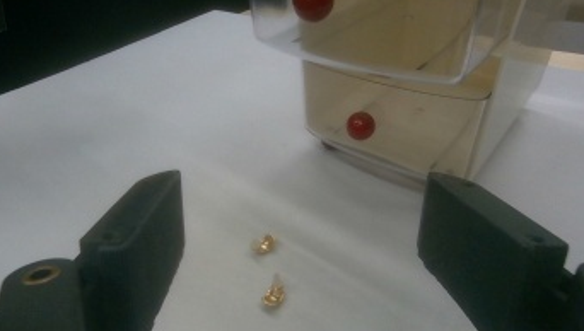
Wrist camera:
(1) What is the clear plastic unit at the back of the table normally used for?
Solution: It is normally used for storing small items.
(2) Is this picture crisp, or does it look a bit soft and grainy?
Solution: The picture looks a bit soft and grainy.
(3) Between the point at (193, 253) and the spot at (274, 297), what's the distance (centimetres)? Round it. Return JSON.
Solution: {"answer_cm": 6}
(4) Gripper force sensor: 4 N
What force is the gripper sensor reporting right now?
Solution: 4 N
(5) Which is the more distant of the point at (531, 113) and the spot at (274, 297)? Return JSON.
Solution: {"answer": "point at (531, 113)"}
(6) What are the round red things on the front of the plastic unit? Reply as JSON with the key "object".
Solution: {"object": "drawer knobs"}
